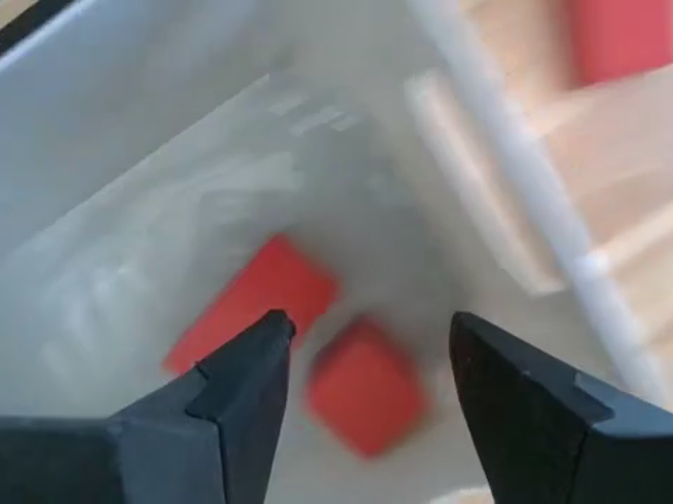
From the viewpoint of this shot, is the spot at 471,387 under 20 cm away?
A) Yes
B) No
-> A)
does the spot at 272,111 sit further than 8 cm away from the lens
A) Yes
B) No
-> A)
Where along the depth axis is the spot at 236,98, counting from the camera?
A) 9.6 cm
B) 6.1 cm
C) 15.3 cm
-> C)
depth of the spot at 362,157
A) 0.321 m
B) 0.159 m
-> B)
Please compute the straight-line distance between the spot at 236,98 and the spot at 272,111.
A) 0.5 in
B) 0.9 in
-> A)
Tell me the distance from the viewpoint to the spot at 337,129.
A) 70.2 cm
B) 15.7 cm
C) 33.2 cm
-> B)
